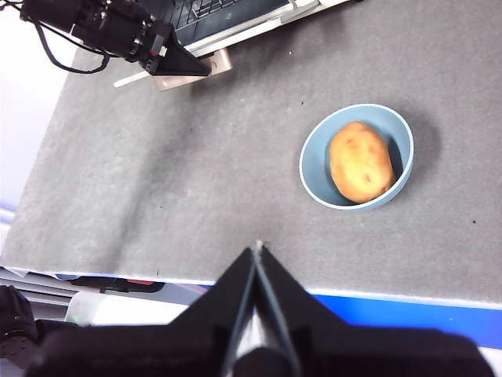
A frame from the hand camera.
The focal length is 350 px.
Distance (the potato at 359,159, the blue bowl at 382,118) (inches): 2
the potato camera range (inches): 14
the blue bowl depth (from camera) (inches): 15
